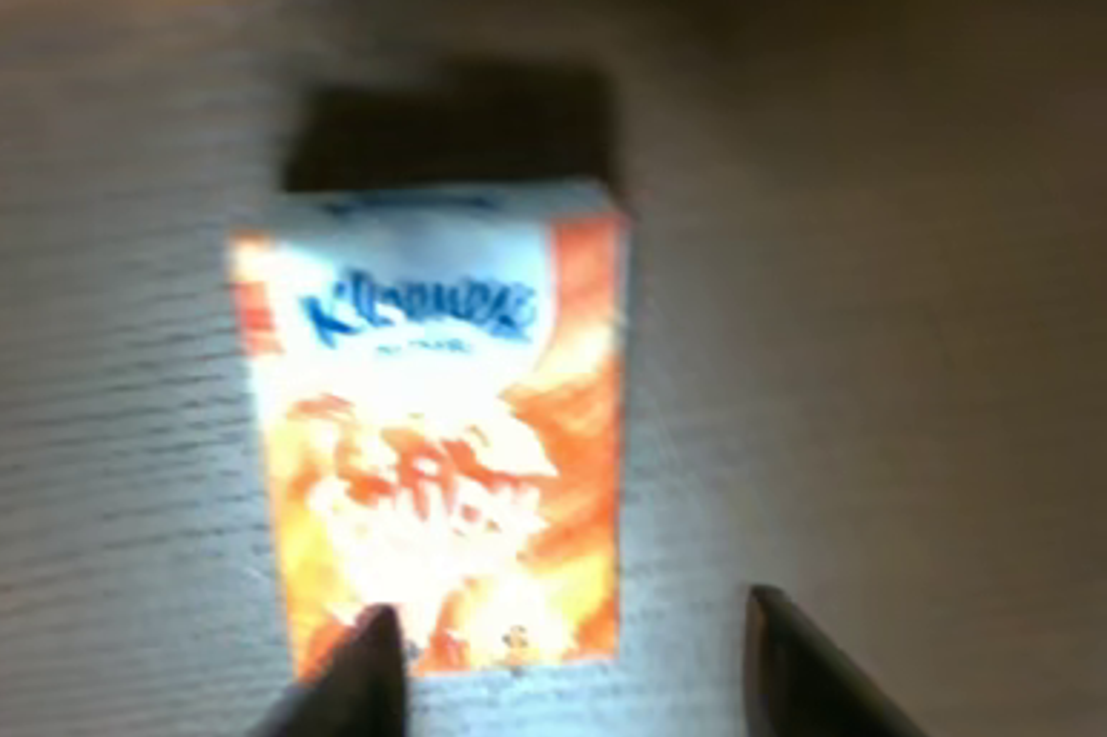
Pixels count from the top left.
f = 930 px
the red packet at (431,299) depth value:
11.6 centimeters
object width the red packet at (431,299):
4.8 centimeters
